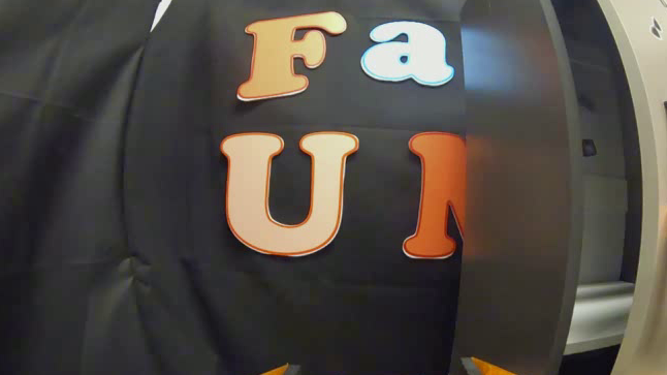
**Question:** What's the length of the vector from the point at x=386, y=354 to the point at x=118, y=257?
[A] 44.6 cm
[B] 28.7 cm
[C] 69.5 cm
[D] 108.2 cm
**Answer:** [C]

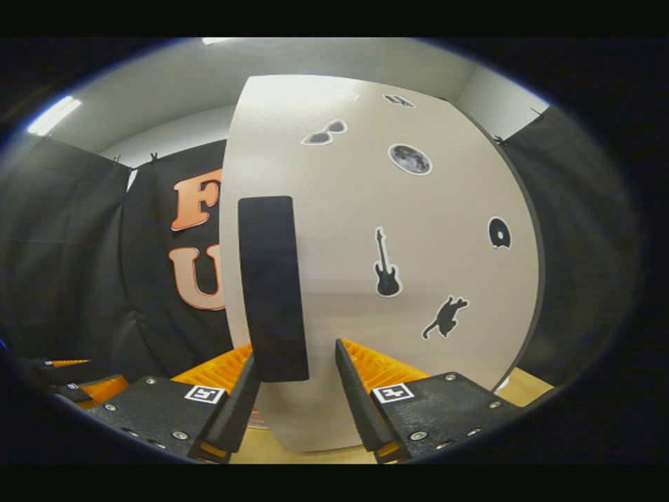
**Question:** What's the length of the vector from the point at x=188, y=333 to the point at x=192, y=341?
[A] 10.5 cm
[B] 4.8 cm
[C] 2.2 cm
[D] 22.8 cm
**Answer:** [B]

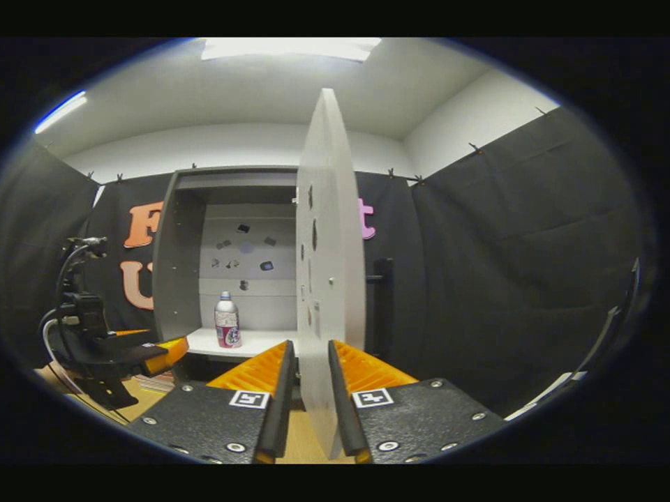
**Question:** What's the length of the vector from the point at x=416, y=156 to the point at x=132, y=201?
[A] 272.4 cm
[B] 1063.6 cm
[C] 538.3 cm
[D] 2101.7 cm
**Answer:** [A]

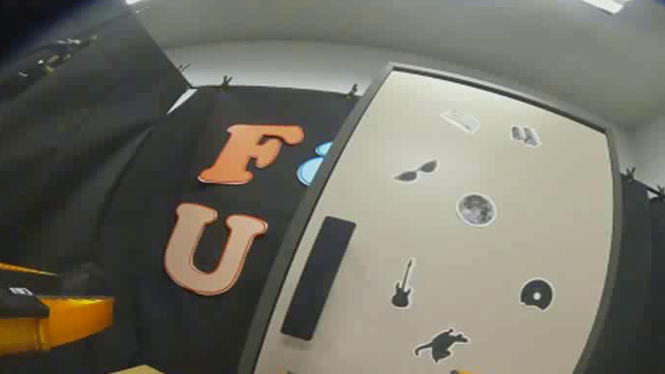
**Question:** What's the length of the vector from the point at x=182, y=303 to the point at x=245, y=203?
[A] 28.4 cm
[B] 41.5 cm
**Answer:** [B]

